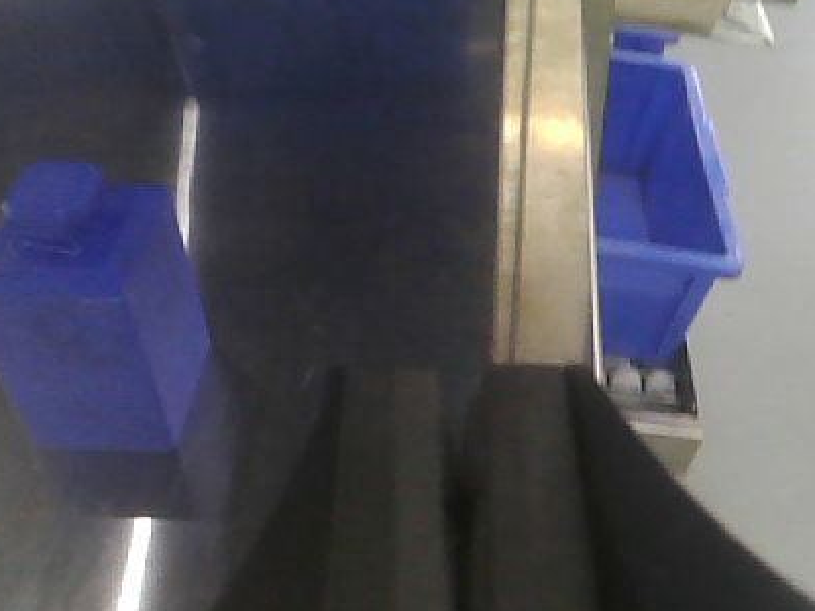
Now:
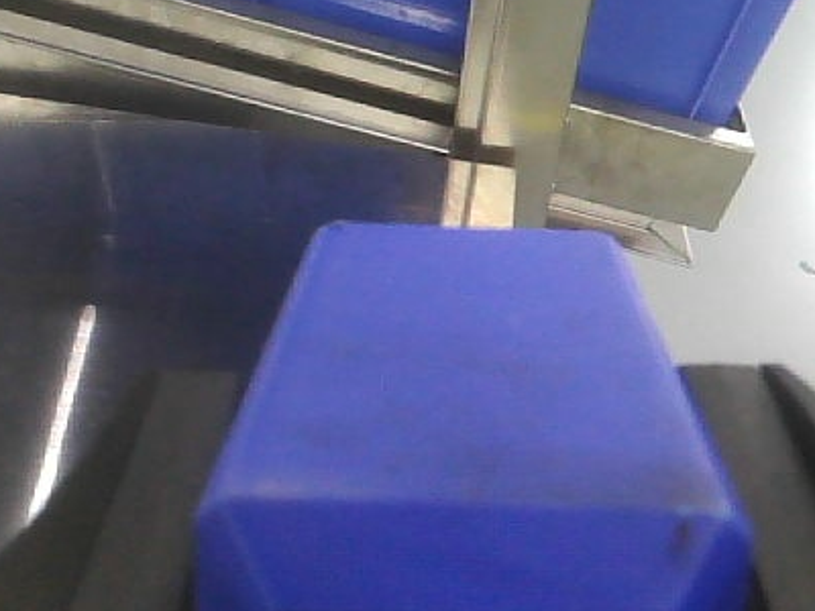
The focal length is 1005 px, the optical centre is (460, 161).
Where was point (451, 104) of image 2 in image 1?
out of view
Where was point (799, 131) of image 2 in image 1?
out of view
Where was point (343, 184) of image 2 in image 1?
out of view
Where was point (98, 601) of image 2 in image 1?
on the gripper
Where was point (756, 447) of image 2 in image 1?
on the gripper
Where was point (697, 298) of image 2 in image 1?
[781, 137]
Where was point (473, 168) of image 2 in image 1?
out of view
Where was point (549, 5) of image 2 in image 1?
out of view
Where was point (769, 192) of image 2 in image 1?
out of view
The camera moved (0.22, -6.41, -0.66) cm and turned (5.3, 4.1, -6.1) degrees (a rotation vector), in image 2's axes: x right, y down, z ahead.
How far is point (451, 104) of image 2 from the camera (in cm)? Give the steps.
In image 1: out of view, so can't triangulate
Depth ≈ 61.3 cm
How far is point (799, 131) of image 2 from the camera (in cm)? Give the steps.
In image 1: out of view, so can't triangulate
Depth ≈ 214.4 cm
